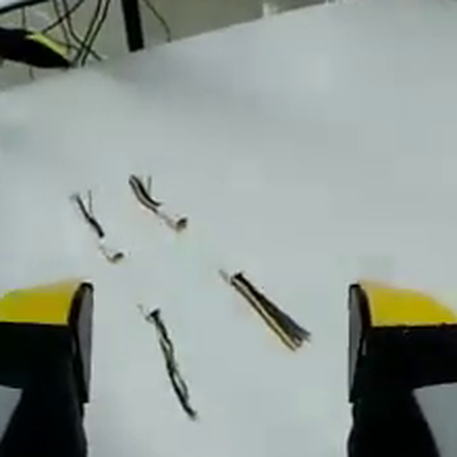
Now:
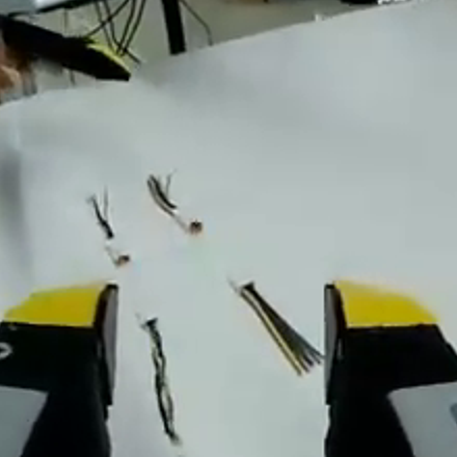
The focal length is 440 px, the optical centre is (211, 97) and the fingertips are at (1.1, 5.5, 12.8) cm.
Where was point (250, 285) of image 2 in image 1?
[240, 275]
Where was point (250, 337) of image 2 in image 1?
[246, 323]
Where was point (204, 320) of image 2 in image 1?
[202, 310]
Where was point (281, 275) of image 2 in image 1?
[266, 265]
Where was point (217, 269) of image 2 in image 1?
[207, 261]
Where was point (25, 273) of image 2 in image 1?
[16, 273]
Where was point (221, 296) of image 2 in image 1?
[214, 286]
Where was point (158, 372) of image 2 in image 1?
[168, 358]
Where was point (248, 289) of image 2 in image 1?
[238, 279]
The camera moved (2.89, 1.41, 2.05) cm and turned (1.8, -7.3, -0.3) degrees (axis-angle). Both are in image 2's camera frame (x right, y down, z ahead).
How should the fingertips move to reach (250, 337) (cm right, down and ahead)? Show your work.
In image 1: (246, 323)
Lens distortion: large, but it mostly cancels out here
Without the rotation = (246, 323) rotated by (-1.8, 7.3, 0.3) degrees = (303, 346)
Disparity in x = 303 - 250 = 53 px
Pixels from centre = 303 - 211 = 92 px
Depth = (focal length × move right - pixels from centre × move ahead) / disparity = (440 × 2.89 - 92 × 2.05) / 53 = (1271.6 - 188.6) / 53 = 1083 / 53 = 20.4 cm
Right of the camera ≈ 2.0 cm
Down from the camera ≈ 12.5 cm
From the fingertips = (right, down, depth) - fingertips = (2.0, 12.5, 20.4) - (1.1, 5.5, 12.8) = (0.9, 7.0, 7.6) cm
Between the fingers? no
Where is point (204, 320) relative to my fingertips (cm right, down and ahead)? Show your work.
In image 1: (202, 310)
Lens distortion: large, but it mostly cancels out here
Without the rotation = (202, 310) rotated by (-1.8, 7.3, 0.3) degrees = (257, 329)
Disparity in x = 257 - 204 = 53 px
Pixels from centre = 257 - 211 = 46 px
Depth = (focal length × move right - pixels from centre × move ahead) / disparity = (440 × 2.89 - 46 × 2.05) / 53 = (1271.6 - 94.3) / 53 = 1177.3 / 53 = 22.2 cm
Right of the camera ≈ -0.4 cm
Down from the camera ≈ 12.3 cm
From the fingertips = (right, down, depth) - fingertips = (-0.4, 12.3, 22.2) - (1.1, 5.5, 12.8) = (-1.5, 6.8, 9.4) cm
Between the fingers? no
